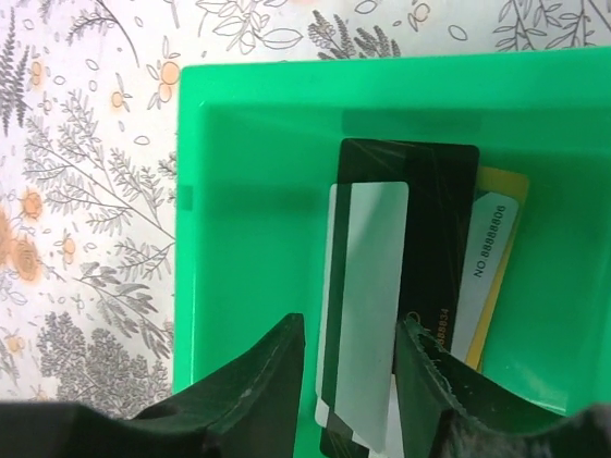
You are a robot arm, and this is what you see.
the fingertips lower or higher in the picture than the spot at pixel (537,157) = lower
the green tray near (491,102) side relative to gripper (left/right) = right
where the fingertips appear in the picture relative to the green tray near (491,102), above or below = below
